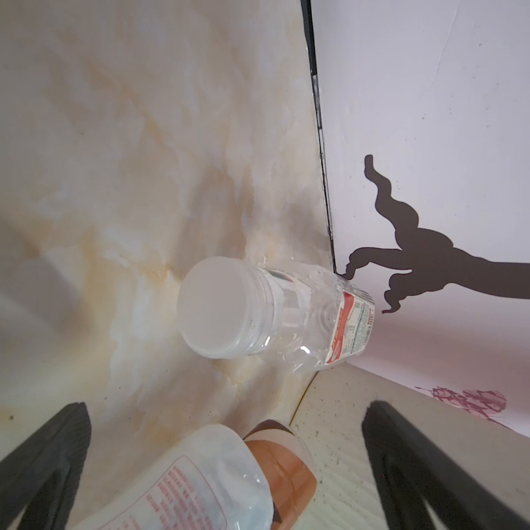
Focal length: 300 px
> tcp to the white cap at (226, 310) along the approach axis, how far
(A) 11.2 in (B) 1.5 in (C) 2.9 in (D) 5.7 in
B
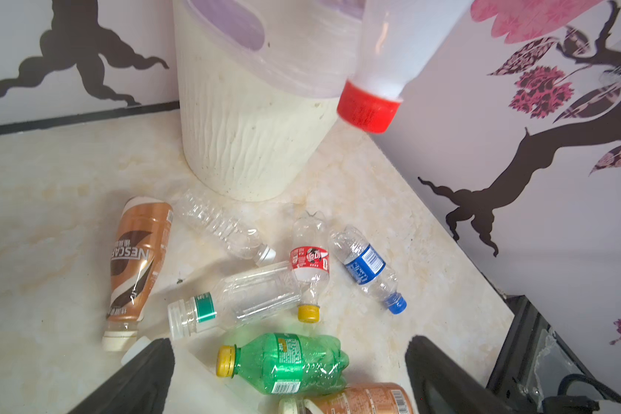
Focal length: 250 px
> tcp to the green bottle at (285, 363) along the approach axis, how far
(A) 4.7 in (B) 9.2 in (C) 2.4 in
A
